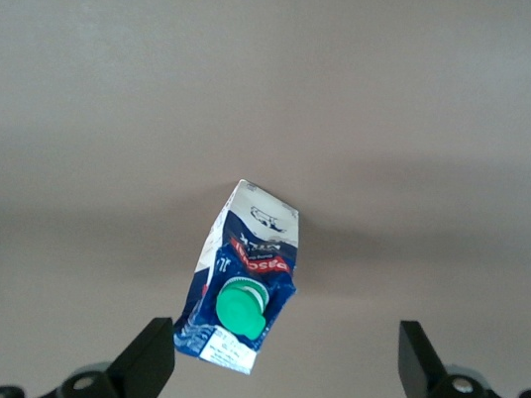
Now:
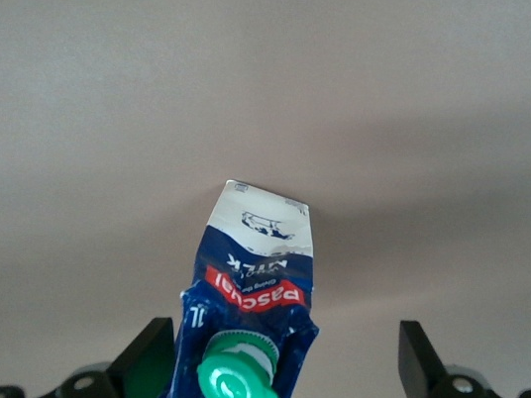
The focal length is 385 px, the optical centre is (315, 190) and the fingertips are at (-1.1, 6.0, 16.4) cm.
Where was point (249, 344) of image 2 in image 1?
[252, 288]
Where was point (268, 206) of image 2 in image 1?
[269, 205]
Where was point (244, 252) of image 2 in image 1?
[250, 234]
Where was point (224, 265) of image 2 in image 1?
[238, 239]
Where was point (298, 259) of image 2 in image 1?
[288, 247]
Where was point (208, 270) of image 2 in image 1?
[232, 239]
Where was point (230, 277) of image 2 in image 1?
[243, 247]
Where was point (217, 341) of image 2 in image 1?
[233, 282]
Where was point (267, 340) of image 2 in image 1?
[263, 288]
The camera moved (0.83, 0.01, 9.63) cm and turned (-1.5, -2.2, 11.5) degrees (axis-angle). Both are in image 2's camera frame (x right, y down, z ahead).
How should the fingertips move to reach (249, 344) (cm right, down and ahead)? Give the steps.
Match in image 1: (252, 288)
Lens distortion: small
Without the rotation = (252, 288) rotated by (1.5, 2.2, -11.5) degrees = (287, 286)
Parallax in y = 286 - 344 = -58 px
Pixels from centre = 286 - 190 = 96 px
Depth = (focal length * move down - pixels from centre * move ahead) / parallax = (385 * 0.01 - 96 * 9.63) / (-58) = (3.85 - 924.48) / (-58) = -920.63 / (-58) = 15.9 cm
Right of the camera = (x - centre x) * depth / focal length = (249 - 315) * 15.9 / 385 = -2.7 cm
Down from the camera = (y - centre y) * depth / focal length = (344 - 190) * 15.9 / 385 = 6.4 cm
From the fingertips = (right, down, depth) - fingertips = (-2.7, 6.4, 15.9) - (-1.1, 6.0, 16.4) = (-1.6, 0.4, -0.5) cm
Would the fingertips close on that exact spot? yes
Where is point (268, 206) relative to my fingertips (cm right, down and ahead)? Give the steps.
Match in image 1: (269, 205)
Lens distortion: small
Without the rotation = (269, 205) rotated by (1.5, 2.2, -11.5) degrees = (287, 202)
Parallax in x = 287 - 268 = 19 px
Pixels from centre = 287 - 315 = -28 px
Depth = (focal length * move right - pixels from centre * move ahead) / parallax = (385 * 0.83 - (-28) * 9.63) / 19 = (319.55 - (-269.64)) / 19 = 589.19 / 19 = 31.0 cm
Right of the camera = (x - centre x) * depth / focal length = (268 - 315) * 31.0 / 385 = -3.8 cm
Down from the camera = (y - centre y) * depth / focal length = (206 - 190) * 31.0 / 385 = 1.3 cm
From the fingertips = (right, down, depth) - fingertips = (-3.8, 1.3, 31.0) - (-1.1, 6.0, 16.4) = (-2.7, -4.7, 14.6) cm
Would the fingertips close on that exact spot? no
